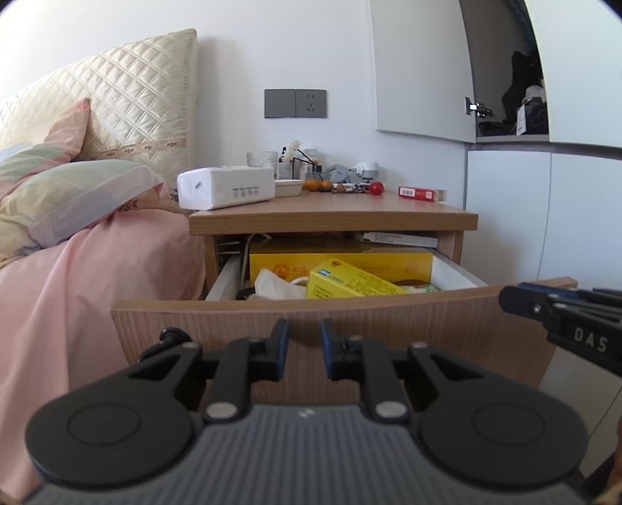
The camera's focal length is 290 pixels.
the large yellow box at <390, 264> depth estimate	15.9 inches
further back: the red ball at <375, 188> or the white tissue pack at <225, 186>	the red ball
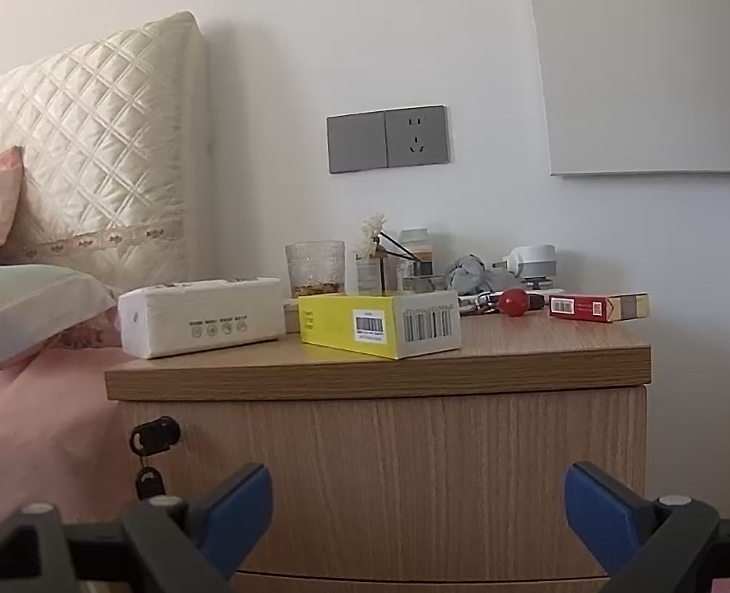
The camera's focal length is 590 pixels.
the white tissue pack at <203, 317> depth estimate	19.4 inches
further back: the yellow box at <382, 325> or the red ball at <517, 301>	the red ball
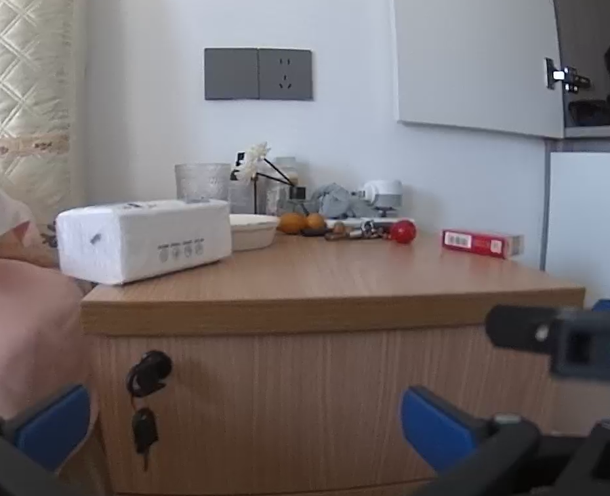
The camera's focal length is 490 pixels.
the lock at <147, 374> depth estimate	12.0 inches
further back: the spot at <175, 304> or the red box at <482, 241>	the red box at <482, 241>
